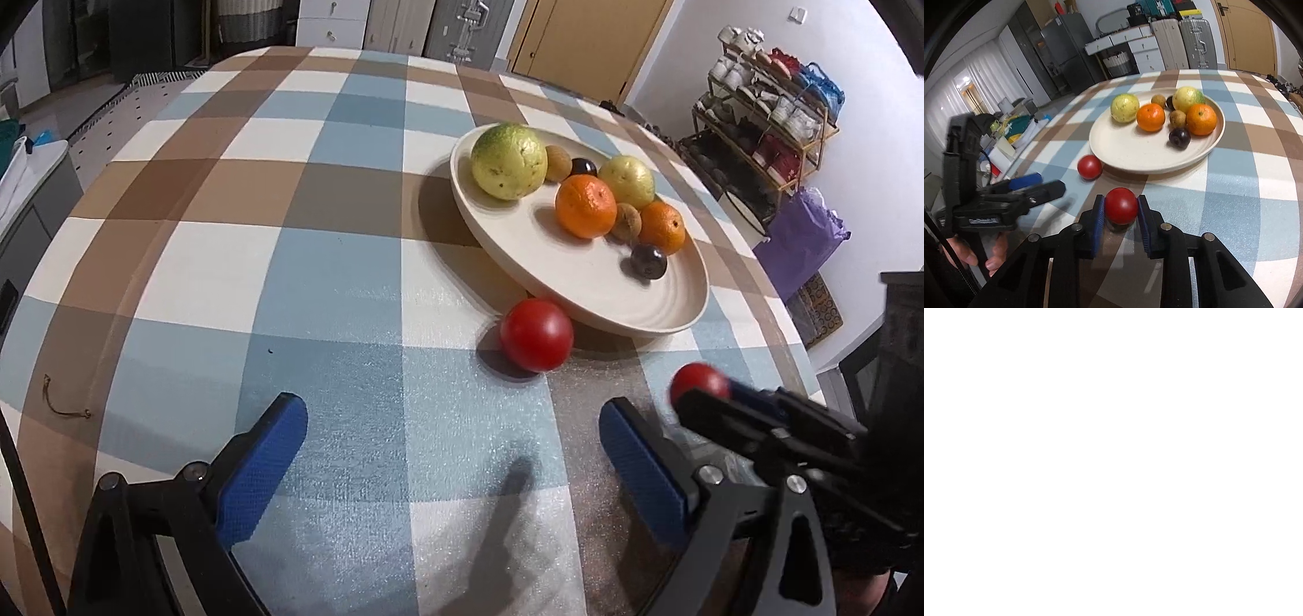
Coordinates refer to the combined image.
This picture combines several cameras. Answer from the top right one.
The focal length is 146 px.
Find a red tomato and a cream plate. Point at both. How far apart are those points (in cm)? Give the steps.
Red tomato: at (1121, 205), depth: about 11.0 cm
Cream plate: at (1128, 152), depth: about 19.9 cm
Gap across the image: about 5.0 cm
Depth gap = 19.9 - 11.0 = 8.9 cm
Straight-line distance = sqrt(gap across the image^2 + depth gap^2) = sqrt(5.0^2 + 8.9^2) = 10.2 cm
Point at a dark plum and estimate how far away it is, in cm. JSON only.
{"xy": [1179, 138], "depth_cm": 15.7}
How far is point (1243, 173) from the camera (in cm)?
11.8
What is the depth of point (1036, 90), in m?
2.556
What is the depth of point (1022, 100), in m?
1.567
